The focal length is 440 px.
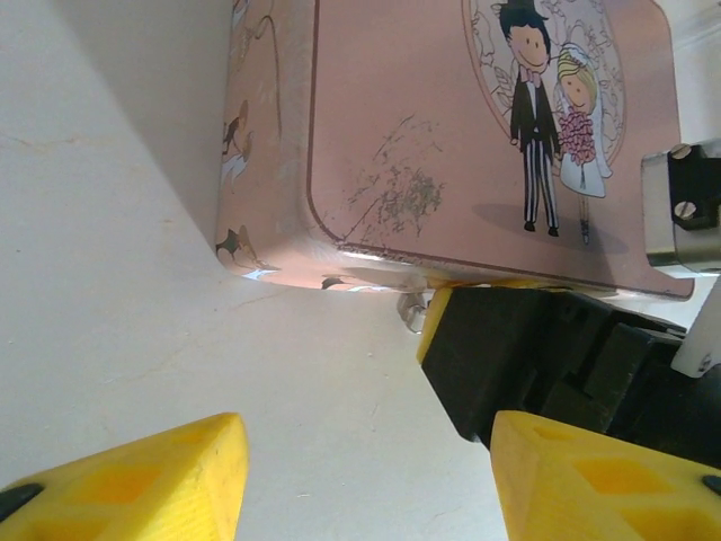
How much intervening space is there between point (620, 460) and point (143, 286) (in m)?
0.16

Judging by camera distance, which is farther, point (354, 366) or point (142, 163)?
point (354, 366)

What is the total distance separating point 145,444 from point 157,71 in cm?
15.9

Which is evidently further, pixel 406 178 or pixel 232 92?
pixel 232 92

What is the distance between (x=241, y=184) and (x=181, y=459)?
0.11 meters

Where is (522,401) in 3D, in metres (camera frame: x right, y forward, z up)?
(0.052, 0.142, -0.042)

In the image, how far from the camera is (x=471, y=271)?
0.480 feet

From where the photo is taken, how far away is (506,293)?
151 millimetres

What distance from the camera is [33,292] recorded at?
14.9 cm

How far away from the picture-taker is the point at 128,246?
167 millimetres

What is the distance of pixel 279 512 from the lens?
188mm

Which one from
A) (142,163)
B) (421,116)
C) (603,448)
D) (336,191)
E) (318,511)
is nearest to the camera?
(603,448)

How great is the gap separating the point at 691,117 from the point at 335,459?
1.833 ft

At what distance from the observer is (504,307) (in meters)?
0.15

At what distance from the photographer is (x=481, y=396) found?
148 millimetres

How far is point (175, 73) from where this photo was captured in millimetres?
184

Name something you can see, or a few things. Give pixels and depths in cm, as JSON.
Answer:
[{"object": "pink box", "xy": [451, 135], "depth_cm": 14.7}]

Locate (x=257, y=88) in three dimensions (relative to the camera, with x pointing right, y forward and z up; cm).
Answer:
(-3.6, 15.5, 6.4)
